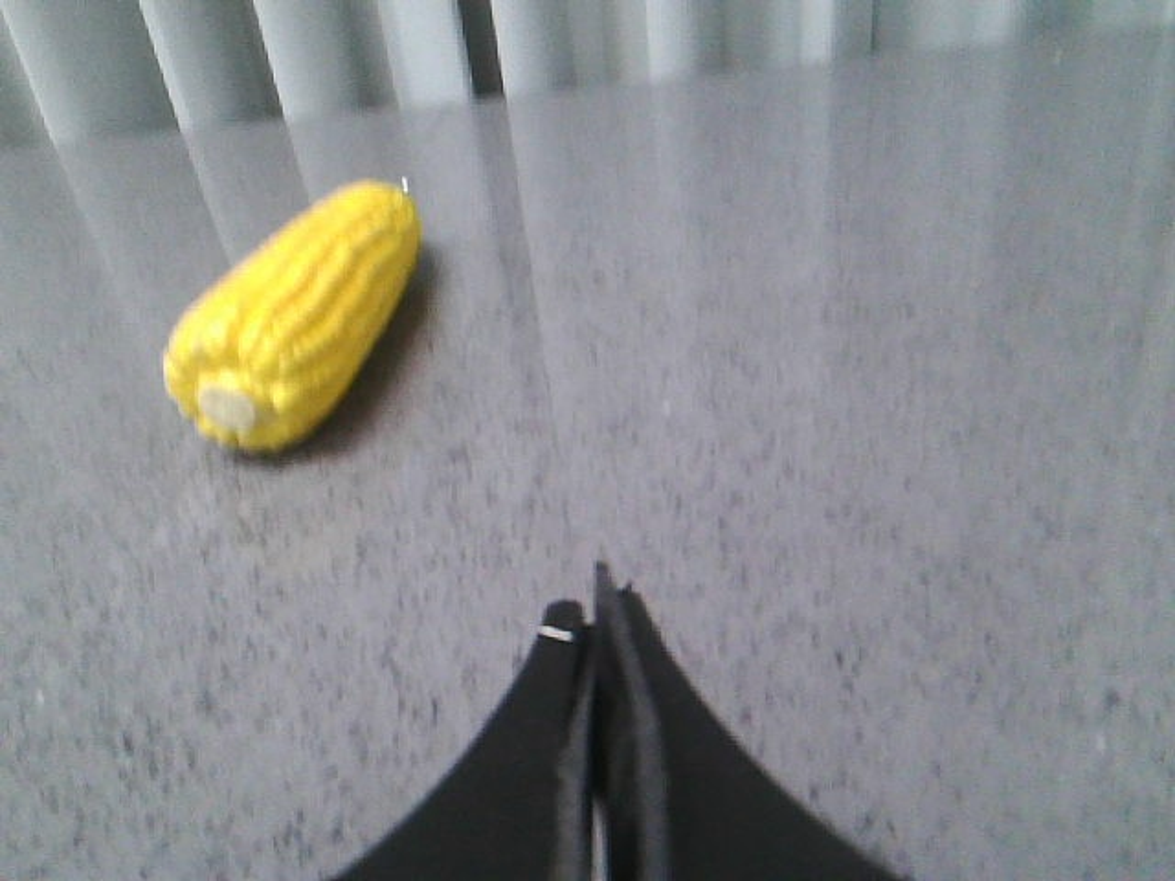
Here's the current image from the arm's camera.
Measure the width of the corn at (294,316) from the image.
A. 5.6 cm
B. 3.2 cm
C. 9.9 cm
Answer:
A. 5.6 cm
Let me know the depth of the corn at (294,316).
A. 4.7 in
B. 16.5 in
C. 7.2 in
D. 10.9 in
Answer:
D. 10.9 in
